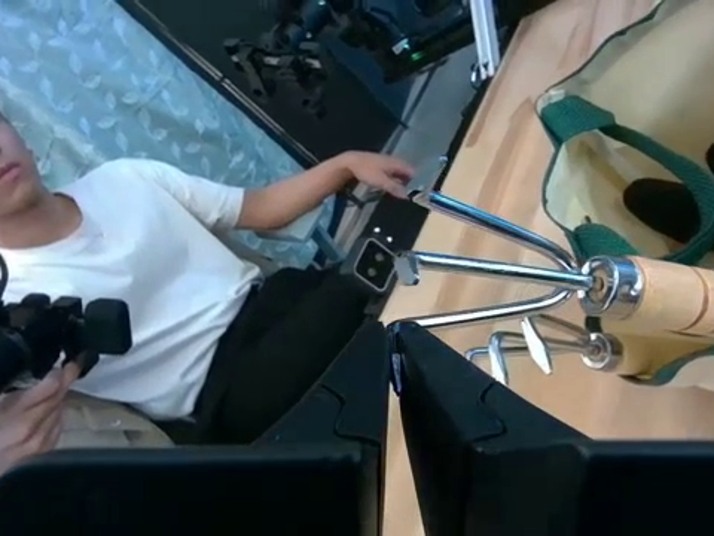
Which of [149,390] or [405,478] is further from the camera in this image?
[149,390]

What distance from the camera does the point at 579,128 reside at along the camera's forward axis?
0.235 m

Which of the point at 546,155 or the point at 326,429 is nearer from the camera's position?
the point at 326,429

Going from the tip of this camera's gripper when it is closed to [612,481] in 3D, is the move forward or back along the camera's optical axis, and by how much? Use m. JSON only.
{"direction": "back", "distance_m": 0.074}

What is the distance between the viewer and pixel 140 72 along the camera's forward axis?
2114 mm

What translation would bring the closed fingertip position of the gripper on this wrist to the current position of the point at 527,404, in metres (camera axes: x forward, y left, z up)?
(-0.042, -0.013, -0.001)

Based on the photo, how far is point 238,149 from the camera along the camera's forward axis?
2401 millimetres

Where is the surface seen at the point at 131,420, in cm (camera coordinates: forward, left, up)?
(90.8, 42.6, -28.8)

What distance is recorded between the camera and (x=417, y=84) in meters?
3.237

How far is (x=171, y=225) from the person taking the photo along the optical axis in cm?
93.0

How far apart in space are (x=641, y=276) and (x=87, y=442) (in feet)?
3.209

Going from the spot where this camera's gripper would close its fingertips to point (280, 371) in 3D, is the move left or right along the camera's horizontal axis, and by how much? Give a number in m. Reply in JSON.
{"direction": "left", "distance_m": 0.129}

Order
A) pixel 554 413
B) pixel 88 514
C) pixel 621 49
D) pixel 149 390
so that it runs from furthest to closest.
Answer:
pixel 149 390 → pixel 554 413 → pixel 621 49 → pixel 88 514

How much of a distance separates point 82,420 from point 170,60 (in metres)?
1.888

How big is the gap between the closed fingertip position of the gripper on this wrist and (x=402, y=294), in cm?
38.0

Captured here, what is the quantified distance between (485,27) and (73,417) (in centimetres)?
91.7

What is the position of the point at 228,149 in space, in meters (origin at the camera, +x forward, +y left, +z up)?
(2.347, 0.627, 0.576)

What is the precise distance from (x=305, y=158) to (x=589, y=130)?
2.613m

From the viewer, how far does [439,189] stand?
0.555m

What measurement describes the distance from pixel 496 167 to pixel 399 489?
1.061ft

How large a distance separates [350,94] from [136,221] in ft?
7.488

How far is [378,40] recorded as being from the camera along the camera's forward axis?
82.3 cm

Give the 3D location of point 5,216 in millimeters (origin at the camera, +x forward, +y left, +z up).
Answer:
(771, 568, 83)

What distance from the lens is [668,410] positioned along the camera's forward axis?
259mm

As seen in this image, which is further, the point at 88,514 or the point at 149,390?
the point at 149,390

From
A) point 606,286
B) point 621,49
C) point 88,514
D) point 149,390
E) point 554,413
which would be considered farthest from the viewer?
point 149,390

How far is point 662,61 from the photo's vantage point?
0.807 feet
